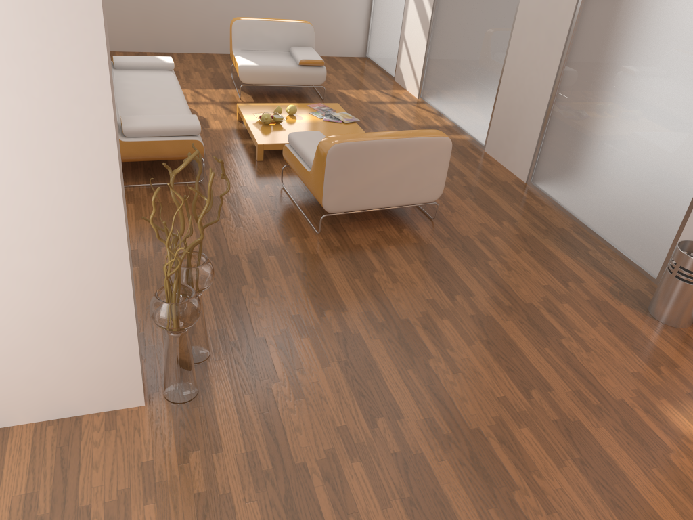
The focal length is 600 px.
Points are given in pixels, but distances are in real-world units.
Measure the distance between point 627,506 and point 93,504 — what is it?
2043mm

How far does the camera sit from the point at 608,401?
2.89 m

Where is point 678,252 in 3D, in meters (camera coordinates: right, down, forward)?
(1.85, -0.04, 3.35)

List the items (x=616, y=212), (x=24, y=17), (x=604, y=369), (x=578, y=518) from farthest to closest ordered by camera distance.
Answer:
(x=616, y=212)
(x=604, y=369)
(x=578, y=518)
(x=24, y=17)

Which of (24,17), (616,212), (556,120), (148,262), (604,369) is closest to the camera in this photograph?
(24,17)

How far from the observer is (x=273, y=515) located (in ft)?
7.21

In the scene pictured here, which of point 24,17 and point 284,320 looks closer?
point 24,17

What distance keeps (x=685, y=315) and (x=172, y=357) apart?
2824 mm

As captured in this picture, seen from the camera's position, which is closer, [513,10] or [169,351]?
[169,351]

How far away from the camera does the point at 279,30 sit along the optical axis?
652 centimetres

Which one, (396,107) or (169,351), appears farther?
(396,107)

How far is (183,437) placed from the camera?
246 cm

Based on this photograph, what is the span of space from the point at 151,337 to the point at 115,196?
110 cm

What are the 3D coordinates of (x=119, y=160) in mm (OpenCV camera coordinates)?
(-788, -346, 2083)

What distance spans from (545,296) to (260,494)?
7.05 feet

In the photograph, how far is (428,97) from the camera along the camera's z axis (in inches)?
261

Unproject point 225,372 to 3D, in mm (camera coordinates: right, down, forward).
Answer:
(-567, 526, 2799)

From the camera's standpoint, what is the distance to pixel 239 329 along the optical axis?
308cm

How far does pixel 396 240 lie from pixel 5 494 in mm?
2616

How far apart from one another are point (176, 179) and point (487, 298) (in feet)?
8.01

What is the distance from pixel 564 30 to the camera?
4472mm

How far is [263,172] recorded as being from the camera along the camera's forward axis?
472cm

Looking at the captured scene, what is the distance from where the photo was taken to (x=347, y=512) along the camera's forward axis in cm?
224
